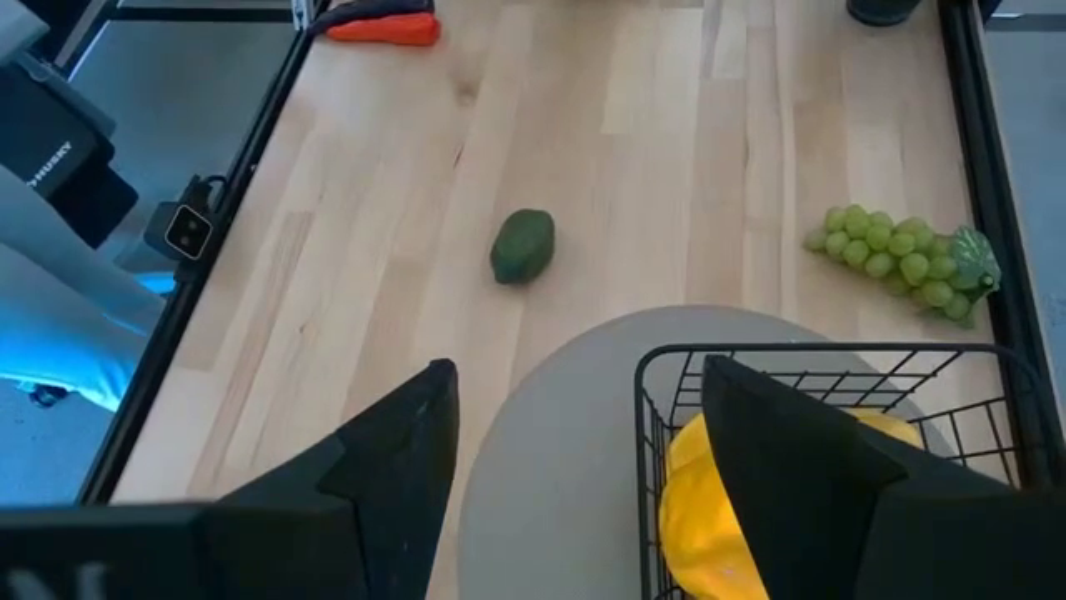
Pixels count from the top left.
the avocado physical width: 0.05 m
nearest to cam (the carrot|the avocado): the avocado
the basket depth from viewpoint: 0.39 m
